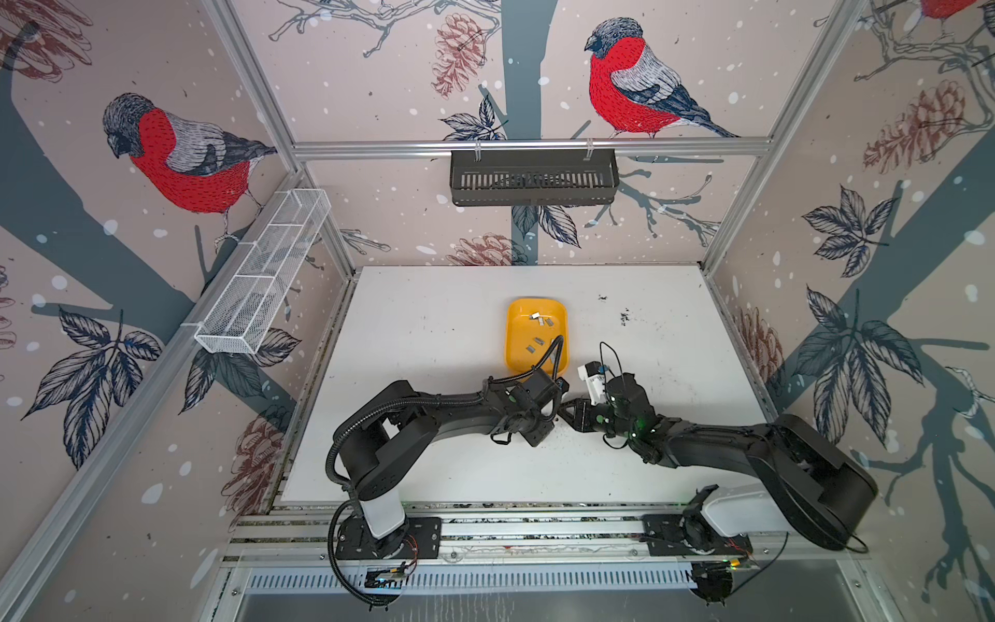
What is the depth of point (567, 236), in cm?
120.0
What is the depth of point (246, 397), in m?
0.812
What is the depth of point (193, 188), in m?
0.691
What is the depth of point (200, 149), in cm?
70.5
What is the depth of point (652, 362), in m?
1.009
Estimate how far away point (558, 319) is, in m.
1.076
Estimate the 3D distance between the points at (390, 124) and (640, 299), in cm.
84.8
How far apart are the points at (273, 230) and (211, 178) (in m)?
0.150
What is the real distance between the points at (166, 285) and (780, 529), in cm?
100.9
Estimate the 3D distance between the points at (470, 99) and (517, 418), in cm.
72.3
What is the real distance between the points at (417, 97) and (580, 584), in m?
1.086
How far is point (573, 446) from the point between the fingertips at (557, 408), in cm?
9.4
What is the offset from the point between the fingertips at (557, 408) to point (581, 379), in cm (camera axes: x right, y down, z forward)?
4.7, -7.6, -4.1
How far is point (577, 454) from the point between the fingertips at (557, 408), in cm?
11.2
